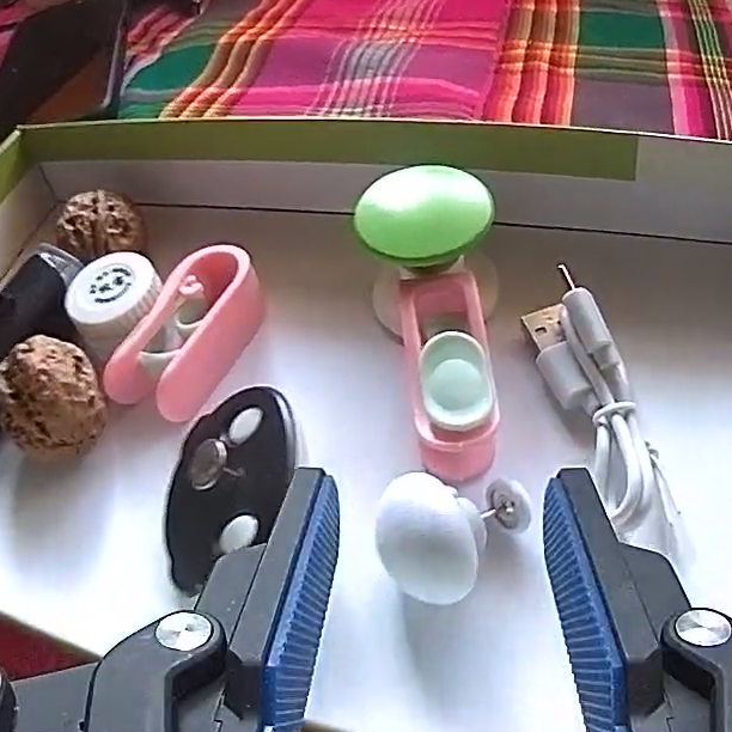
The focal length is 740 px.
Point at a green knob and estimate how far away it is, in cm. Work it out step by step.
Position in the image: (415, 218)
Edge pixels: (354, 217), (492, 217)
Span in the image = 492 - 354 = 138 px
True span ≈ 3.3 cm
Depth = focal length * true span / span in the image = 740 * 3.3 / 138 = 17.7 cm
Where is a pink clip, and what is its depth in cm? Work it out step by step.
Position in the image: (209, 309)
Edge pixels: (145, 398), (248, 255)
Span in the image = sqrt((248 - 145)^2 + (398 - 255)^2) = 176 px
True span ≈ 4.6 cm
Depth = focal length * true span / span in the image = 740 * 4.6 / 176 = 19.3 cm
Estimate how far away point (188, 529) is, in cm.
14.3
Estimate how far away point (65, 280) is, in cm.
18.9
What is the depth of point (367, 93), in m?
0.267
